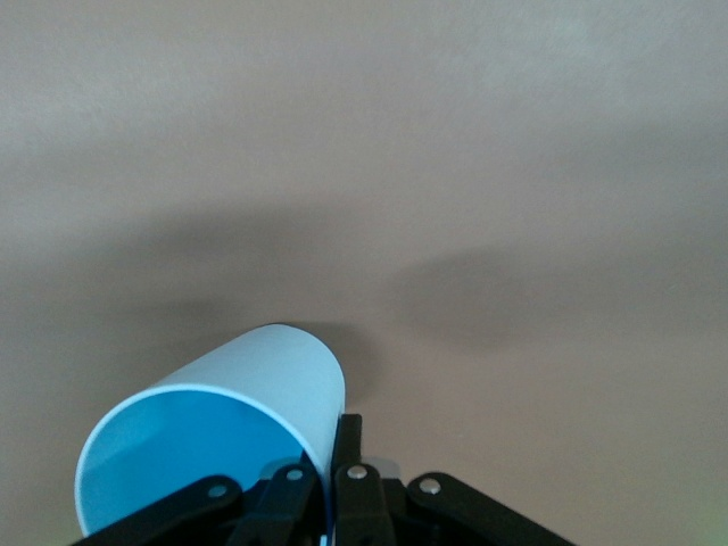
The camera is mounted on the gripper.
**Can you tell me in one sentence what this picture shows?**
A black gripper holds a light-blue cup by its wall, tilted with its open end towards the camera, in front of a plain greyish-beige surface.

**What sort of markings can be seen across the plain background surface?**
Soft, blurry dark shadows

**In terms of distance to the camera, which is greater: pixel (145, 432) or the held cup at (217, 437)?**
held cup at (217, 437)

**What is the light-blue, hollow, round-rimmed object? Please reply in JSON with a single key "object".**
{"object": "cup"}

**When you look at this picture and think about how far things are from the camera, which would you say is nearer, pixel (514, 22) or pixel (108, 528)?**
pixel (108, 528)

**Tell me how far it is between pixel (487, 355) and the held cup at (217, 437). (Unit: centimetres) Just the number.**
21.8

